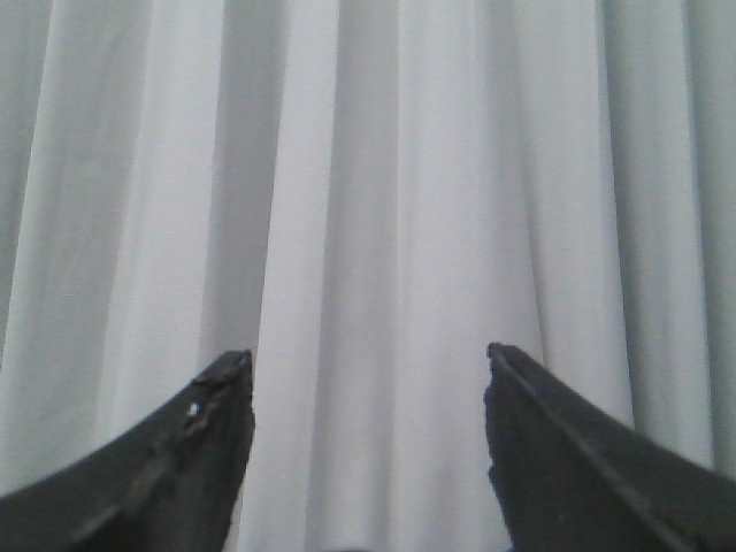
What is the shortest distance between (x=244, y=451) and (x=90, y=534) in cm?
5.4

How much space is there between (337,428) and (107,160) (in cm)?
40.0

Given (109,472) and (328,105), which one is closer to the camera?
(109,472)

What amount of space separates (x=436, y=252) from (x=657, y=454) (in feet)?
1.74

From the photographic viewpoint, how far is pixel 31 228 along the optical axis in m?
0.62

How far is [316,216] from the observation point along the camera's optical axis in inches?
23.83

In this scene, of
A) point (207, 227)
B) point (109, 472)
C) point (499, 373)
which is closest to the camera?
point (109, 472)

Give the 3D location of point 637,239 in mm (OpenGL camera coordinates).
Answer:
(305, 15, -649)

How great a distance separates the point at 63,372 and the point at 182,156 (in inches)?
10.89

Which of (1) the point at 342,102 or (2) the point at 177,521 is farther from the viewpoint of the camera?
(1) the point at 342,102

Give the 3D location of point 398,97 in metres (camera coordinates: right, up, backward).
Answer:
(0.033, 0.173, -0.631)

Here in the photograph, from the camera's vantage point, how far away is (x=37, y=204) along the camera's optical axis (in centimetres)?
62.5

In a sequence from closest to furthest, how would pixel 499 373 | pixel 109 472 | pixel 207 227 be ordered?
1. pixel 109 472
2. pixel 499 373
3. pixel 207 227

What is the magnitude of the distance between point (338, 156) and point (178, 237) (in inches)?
7.59

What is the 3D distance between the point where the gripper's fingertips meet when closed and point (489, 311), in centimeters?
49.1

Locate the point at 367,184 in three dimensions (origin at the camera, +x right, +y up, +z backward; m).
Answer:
(-0.001, 0.076, -0.629)

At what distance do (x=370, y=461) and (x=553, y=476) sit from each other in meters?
0.58

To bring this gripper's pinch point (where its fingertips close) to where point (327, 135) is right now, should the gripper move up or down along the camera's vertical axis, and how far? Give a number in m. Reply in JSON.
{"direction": "up", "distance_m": 0.159}

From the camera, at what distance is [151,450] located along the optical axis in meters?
0.07

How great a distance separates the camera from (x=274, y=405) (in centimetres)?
60.6

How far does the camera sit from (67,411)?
2.109ft

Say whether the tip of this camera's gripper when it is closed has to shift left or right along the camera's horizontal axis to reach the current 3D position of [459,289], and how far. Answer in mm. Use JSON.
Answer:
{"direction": "right", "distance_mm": 96}

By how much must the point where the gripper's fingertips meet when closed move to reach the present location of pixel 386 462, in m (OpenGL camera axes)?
(0.020, -0.197, -0.508)

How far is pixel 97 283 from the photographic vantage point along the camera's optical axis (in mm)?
655

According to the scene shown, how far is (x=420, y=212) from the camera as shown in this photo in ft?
2.00

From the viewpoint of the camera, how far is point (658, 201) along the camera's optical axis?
0.64 metres
